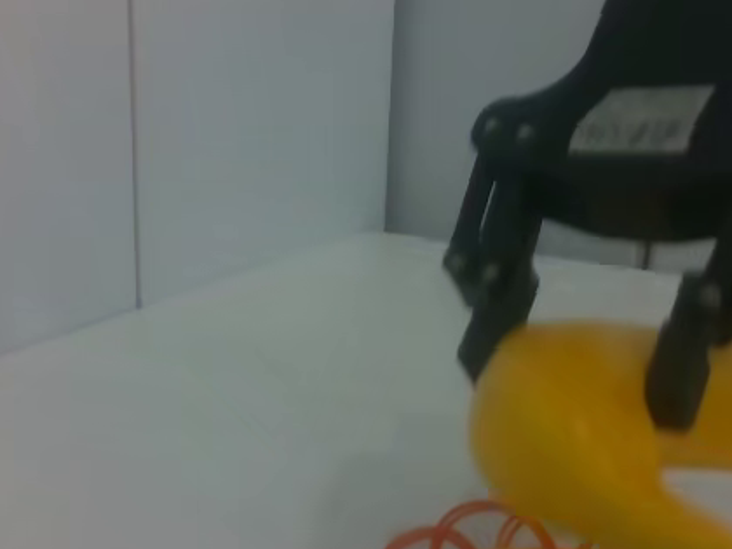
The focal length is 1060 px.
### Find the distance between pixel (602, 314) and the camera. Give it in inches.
Its depth is about 33.0 in.

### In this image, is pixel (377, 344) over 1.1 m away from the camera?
No.

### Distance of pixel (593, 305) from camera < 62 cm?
No.

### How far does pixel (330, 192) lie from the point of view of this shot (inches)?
40.1 in, roughly.

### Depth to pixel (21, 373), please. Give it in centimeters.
Around 65.1 cm.

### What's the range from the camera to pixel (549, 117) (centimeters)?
Pixel (549, 117) sits about 34.3 cm away.

